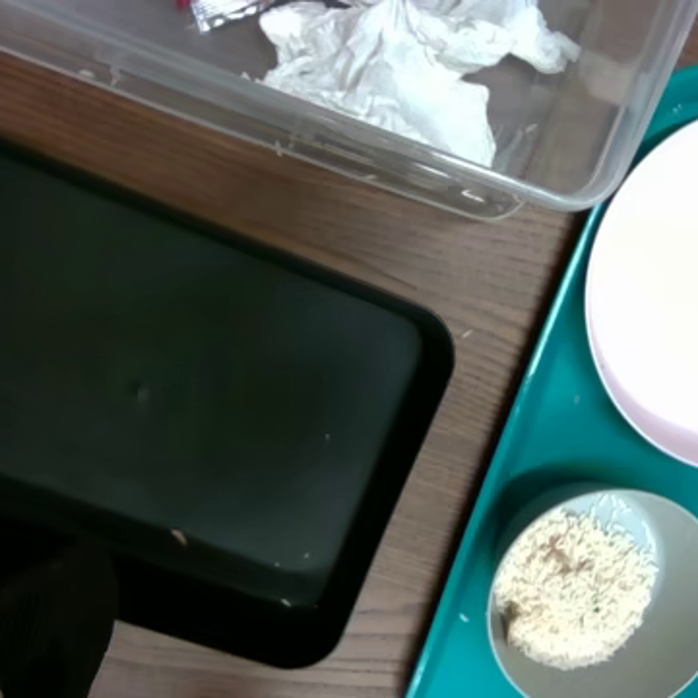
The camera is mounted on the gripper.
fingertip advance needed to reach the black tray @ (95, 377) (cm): 20
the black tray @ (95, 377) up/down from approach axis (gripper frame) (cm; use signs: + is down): 8
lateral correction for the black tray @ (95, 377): left
